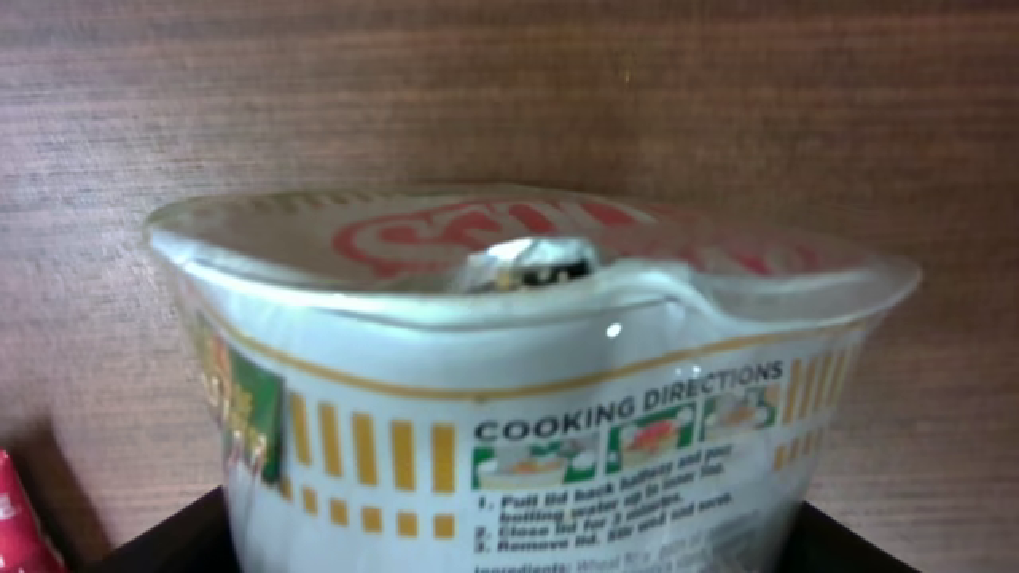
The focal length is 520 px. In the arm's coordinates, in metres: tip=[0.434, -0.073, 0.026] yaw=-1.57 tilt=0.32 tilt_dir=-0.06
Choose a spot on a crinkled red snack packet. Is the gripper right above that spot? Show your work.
Crinkled red snack packet: at (26, 551)
Spot straight below the gripper: (502, 407)
Error right in the image ~ -0.123 m
Error up in the image ~ -0.038 m
Image right, in the arm's axes = (cos(yaw), sin(yaw)) = (cos(-1.57), sin(-1.57)) = (0.001, -1.000)
Image up, in the arm's axes = (-sin(yaw), cos(yaw)) = (1.000, 0.001)
Move = error right * image right + error up * image up = -0.123 * (0.001, -1.000) + (-0.038) * (1.000, 0.001) = (-0.038, 0.123) m
New position = tip + move = (0.434, -0.073) + (-0.038, 0.123) = (0.396, 0.050) m
Distance to move = sqrt((-0.038)**2 + 0.123**2) = 0.129 m
Lined up (within 0.02 m)? 0.129 >= 0.02, so no
